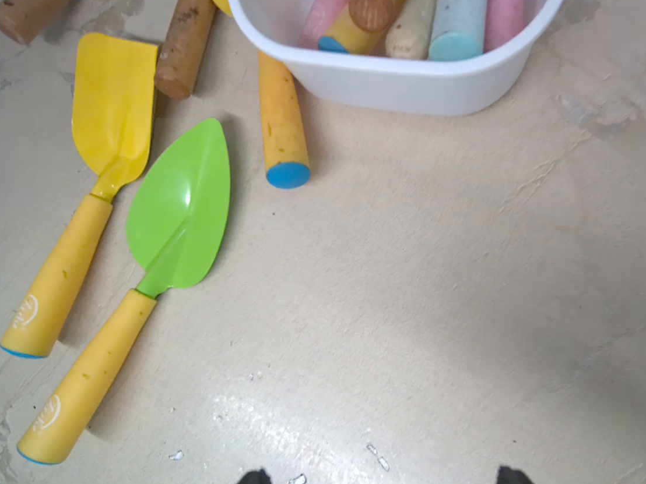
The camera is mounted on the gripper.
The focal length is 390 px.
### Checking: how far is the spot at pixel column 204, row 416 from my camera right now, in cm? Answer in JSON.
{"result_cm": 25.4}

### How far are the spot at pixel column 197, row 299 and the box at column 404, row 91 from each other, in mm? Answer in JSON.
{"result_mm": 176}

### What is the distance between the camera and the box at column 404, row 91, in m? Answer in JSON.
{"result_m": 0.203}

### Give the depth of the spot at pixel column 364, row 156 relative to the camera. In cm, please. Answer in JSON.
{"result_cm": 25.1}

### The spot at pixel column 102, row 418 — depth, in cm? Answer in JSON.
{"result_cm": 27.7}

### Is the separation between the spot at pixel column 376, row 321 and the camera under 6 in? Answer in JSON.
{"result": false}

